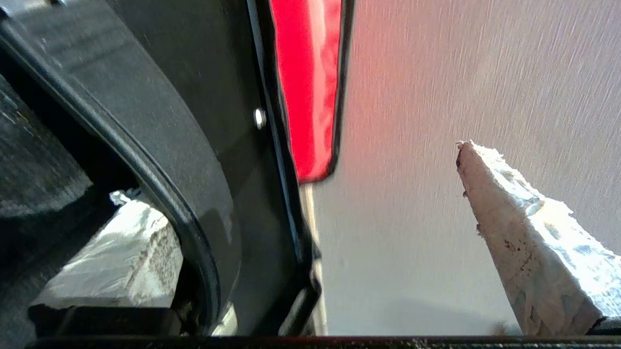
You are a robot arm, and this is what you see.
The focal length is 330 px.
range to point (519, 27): 0.238 metres
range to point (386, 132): 0.338 metres
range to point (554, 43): 0.233 metres
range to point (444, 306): 0.436 metres
